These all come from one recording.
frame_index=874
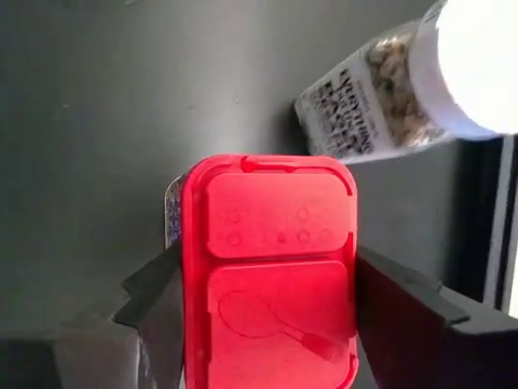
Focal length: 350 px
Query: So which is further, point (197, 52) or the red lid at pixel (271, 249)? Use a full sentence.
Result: Between point (197, 52) and the red lid at pixel (271, 249), the more distant from the lens is point (197, 52).
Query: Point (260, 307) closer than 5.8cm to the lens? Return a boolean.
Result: false
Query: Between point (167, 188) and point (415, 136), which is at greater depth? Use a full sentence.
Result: For point (167, 188) versus point (415, 136), the deeper object is point (167, 188).
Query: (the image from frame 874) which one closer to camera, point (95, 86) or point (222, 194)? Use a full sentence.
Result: The nearer to the camera, of point (95, 86) and point (222, 194), is point (222, 194).
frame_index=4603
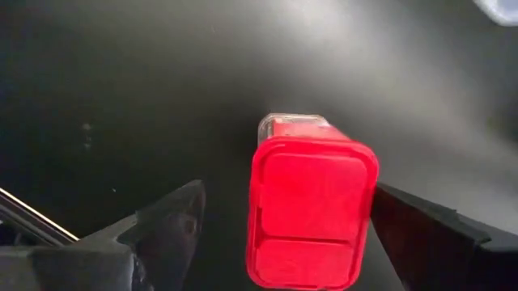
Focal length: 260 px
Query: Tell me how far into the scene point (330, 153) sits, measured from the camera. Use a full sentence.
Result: Point (330, 153) sits 9.0cm from the camera.
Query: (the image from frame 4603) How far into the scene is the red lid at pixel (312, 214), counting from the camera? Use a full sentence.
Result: Relative to the camera, the red lid at pixel (312, 214) sits at a depth of 9.5cm.
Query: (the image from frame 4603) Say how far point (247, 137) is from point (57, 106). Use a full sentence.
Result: distance from point (247, 137) to point (57, 106) is roughly 13.2cm
